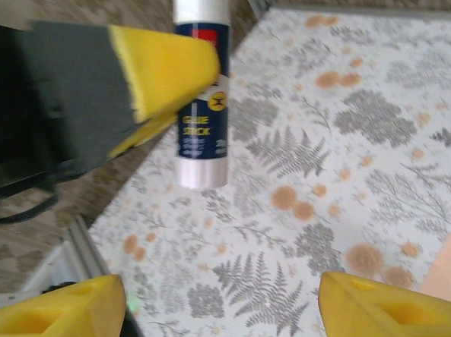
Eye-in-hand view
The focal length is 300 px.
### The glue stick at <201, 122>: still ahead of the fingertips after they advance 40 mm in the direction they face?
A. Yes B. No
A

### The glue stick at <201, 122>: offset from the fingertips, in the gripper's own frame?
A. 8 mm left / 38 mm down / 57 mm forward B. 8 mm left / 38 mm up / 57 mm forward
B

